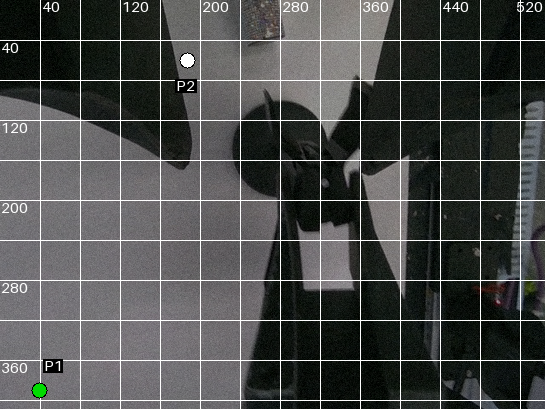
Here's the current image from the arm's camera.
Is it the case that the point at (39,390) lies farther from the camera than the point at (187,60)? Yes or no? yes
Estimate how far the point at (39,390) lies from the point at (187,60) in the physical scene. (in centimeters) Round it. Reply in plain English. roughly 44 cm
